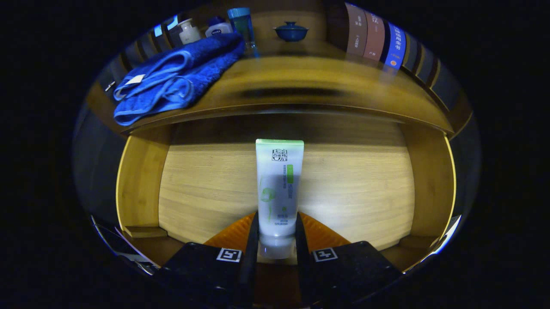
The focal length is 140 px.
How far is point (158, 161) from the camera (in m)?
0.20
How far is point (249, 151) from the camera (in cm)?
20.4
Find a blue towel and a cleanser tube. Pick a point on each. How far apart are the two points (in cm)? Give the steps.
Blue towel: at (182, 83), depth ≈ 7.8 cm
Cleanser tube: at (279, 152), depth ≈ 10.8 cm
Offset across the image ≈ 10.4 cm
Depth offset = 10.8 − 7.8 = 3.0 cm
Total distance = √(offset across the image² + depth offset²) = √(10.4² + 3.0²) = 10.8 cm
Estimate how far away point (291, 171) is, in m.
0.11
